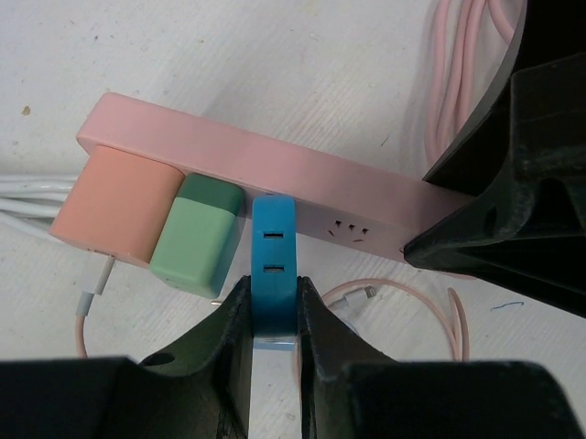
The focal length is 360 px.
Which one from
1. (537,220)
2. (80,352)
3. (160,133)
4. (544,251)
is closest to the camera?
(537,220)

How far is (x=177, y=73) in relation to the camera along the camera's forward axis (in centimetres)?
24.9

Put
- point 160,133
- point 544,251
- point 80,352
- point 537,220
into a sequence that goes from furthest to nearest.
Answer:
point 80,352, point 160,133, point 544,251, point 537,220

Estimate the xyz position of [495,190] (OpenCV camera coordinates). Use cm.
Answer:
(5.3, -0.9, 9.6)

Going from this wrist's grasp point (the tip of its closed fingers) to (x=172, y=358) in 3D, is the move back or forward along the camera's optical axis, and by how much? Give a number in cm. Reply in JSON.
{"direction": "back", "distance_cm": 7.7}

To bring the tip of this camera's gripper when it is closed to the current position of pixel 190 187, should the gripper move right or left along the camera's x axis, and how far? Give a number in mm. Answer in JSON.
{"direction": "left", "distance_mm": 36}

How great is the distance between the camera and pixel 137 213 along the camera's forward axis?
141 millimetres

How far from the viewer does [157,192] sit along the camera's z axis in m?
0.145

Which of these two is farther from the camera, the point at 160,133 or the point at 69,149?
the point at 69,149

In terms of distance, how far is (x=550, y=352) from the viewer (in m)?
0.249

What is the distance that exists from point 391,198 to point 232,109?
14.8 centimetres

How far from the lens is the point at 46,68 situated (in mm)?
250

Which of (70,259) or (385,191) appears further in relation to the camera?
(70,259)

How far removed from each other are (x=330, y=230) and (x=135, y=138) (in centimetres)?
9.4

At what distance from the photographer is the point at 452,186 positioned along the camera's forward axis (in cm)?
15.6

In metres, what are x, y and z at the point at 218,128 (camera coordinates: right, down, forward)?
(-0.035, -0.040, 0.153)

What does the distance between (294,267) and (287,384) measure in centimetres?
15.8

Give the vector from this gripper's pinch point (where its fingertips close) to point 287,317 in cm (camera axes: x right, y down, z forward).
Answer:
(0.4, 0.9, -2.5)

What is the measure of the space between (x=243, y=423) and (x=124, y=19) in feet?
0.890

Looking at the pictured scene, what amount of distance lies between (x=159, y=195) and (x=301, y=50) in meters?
0.162

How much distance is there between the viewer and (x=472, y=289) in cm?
24.9

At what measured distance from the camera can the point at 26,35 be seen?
250 mm

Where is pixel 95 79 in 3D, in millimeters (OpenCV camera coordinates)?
(-144, -101, 249)

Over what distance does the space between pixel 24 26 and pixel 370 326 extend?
12.70 inches

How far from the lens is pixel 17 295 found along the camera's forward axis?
25.0 centimetres

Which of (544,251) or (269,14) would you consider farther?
(269,14)

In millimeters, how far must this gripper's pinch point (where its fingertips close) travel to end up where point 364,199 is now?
49
